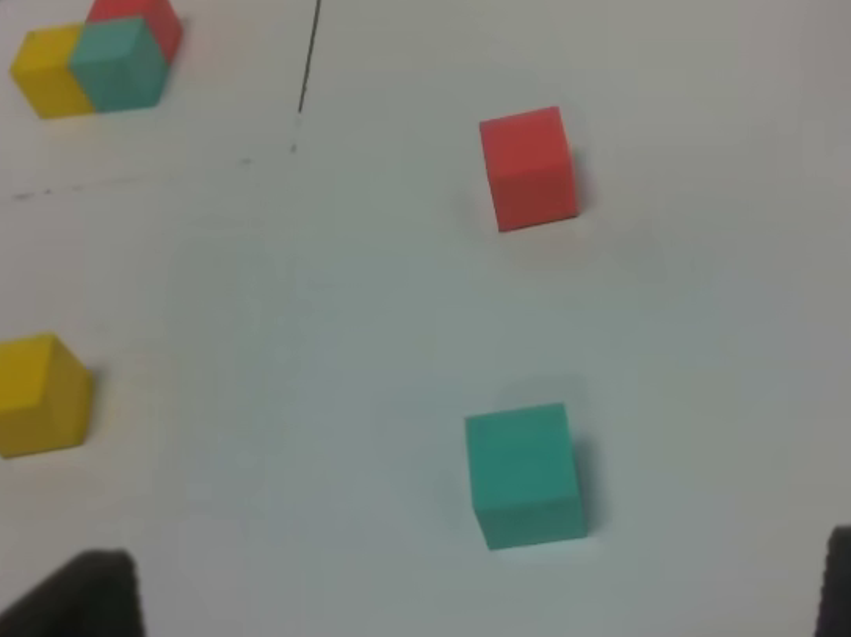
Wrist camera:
Question: Sweeping the gripper from the image's left edge toward its right edge, which object does it meet first, the yellow block at 27,390 or the red block at 525,149?
Answer: the yellow block

Question: Taking horizontal pixel position as a number rising toward the right, does the yellow block at 27,390 score higher than the red block at 525,149?
Answer: no

Question: If the image is revealed gradually from the bottom up, which of the red block at 525,149 or the teal cube at 522,465 appears first?
Answer: the teal cube

